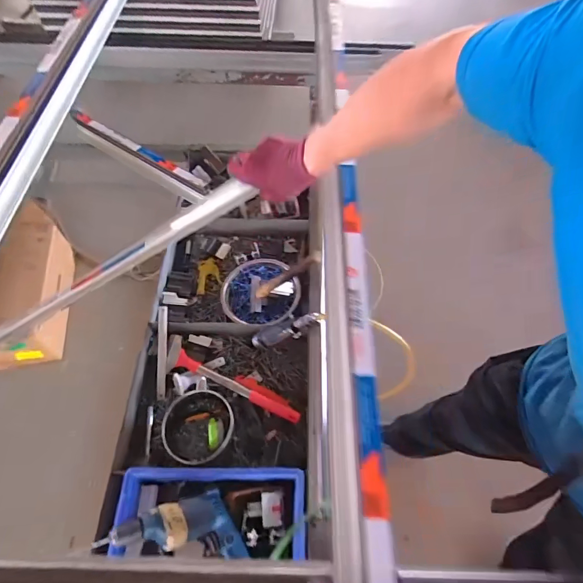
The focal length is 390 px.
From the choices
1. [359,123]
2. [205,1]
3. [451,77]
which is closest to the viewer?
[451,77]

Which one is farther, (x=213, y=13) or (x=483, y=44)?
(x=213, y=13)

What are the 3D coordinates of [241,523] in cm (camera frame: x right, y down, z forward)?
(-9.4, 43.9, 75.7)

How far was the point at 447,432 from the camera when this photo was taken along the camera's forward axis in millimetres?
842

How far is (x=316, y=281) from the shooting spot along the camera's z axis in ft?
3.42

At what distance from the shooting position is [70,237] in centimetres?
170.4

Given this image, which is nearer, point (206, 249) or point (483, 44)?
point (483, 44)

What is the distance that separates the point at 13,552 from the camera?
1.08 metres

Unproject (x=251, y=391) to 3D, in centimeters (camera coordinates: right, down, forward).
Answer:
(-9.1, 23.0, 91.6)

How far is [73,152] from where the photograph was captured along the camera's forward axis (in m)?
1.30

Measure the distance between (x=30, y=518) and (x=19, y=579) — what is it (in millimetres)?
801

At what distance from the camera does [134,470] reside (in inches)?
30.62

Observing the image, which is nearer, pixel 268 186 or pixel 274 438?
pixel 268 186

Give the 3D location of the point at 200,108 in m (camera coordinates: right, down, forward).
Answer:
(-0.319, -0.650, 1.399)

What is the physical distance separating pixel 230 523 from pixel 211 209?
567 mm

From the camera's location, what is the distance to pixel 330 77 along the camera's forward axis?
3.747ft

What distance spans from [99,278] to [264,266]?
474 millimetres

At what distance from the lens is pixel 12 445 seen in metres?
1.20

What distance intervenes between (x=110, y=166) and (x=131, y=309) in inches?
21.33

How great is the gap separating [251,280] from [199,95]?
698 millimetres

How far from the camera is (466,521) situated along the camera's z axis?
120.2cm

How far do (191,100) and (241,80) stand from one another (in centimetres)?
24.4

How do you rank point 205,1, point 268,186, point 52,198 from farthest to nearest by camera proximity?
point 205,1 > point 52,198 > point 268,186
